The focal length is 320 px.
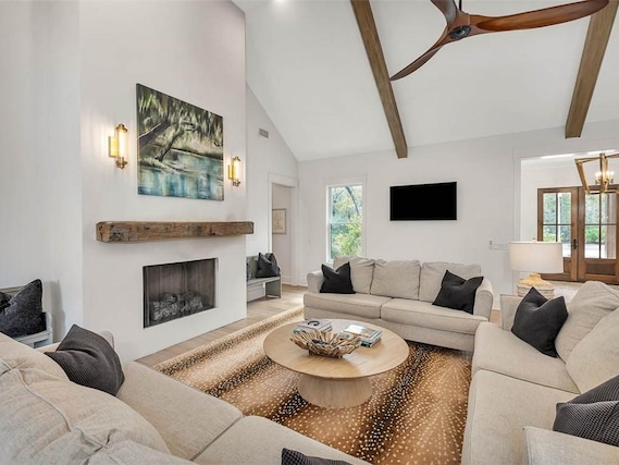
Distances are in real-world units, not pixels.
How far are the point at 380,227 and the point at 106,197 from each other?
14.9 ft

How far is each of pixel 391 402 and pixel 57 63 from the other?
4.05m

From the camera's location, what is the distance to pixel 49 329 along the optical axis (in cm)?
282

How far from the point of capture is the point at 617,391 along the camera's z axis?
1.23 metres

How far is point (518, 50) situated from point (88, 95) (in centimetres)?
484

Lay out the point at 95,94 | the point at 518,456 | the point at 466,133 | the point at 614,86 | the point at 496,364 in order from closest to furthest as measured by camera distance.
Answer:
the point at 518,456
the point at 496,364
the point at 95,94
the point at 614,86
the point at 466,133

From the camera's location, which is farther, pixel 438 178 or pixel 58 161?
pixel 438 178

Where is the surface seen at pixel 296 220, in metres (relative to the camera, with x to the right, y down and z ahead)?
(-0.28, -0.27, 6.94)

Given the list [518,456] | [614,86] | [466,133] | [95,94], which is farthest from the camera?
[466,133]

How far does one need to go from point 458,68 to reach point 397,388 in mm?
4199

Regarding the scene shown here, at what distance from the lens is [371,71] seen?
4.67 meters

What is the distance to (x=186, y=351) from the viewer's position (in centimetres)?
330

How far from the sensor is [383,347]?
239 cm

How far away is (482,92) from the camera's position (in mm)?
4571

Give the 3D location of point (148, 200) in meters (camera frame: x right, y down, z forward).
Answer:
(-1.63, -0.32, 3.22)

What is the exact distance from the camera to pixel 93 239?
2.79m

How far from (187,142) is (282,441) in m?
3.20

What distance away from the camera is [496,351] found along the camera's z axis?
7.14 ft

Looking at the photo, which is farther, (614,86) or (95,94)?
(614,86)

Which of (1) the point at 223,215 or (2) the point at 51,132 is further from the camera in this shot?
(1) the point at 223,215

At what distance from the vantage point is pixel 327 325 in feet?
9.16

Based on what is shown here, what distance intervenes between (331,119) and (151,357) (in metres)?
4.64

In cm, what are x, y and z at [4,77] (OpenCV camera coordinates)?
(-273, -139, 285)
